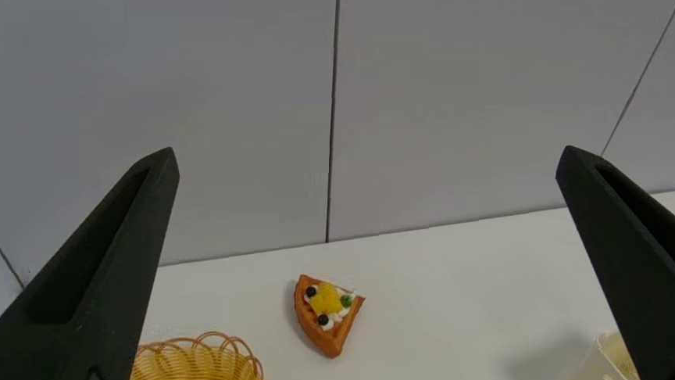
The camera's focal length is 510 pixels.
The spot at pixel <267, 313> to the triangle bread at pixel <326, 314>, how far (meters)? No need to be exact.
0.09
Which of these two is further from the camera: the spot at pixel <80, 268>, the triangle bread at pixel <326, 314>?
triangle bread at pixel <326, 314>
From the camera's point of view, which is nearer: the spot at pixel <586, 350> or the spot at pixel <62, 16>?
spot at pixel <62, 16>
Tell me if the spot at pixel <433, 259> is beyond 1 metre from the camera. Answer yes or no.
no
Depth to the spot at pixel <606, 88>, please. In meters, please. No need to be exact.
0.64
What's the distance between the spot at pixel <433, 259> and the spot at pixel <448, 196> (meters)? No need to be exact.
0.09
